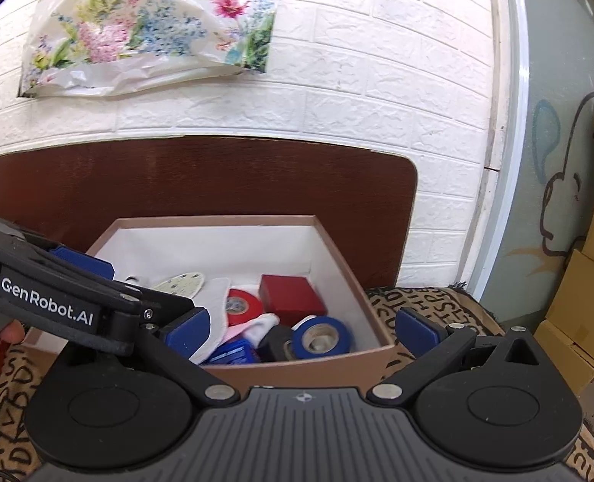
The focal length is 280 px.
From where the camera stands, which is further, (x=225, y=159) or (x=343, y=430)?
(x=225, y=159)

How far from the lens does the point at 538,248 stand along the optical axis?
603 mm

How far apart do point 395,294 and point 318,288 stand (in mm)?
155

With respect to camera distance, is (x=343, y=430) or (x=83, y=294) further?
(x=83, y=294)

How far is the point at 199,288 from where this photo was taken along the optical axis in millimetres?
355

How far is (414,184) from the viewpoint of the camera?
1.415ft

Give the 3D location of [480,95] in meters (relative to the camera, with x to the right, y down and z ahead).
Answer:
(0.374, -0.299, 0.438)

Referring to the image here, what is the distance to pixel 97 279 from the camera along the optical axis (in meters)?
0.089

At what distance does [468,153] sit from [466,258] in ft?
0.761

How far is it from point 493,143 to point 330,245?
43.9 cm

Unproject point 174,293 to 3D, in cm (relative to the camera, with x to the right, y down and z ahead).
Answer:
(-15.9, 6.8, 34.1)

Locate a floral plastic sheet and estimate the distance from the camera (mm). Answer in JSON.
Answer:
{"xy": [143, 39], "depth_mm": 282}

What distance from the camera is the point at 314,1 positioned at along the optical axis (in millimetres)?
335

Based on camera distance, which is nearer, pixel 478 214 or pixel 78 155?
pixel 78 155

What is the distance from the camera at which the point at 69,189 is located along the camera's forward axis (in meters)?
0.349

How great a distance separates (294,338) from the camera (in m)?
0.278

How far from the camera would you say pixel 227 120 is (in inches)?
15.40

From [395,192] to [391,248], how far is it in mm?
95
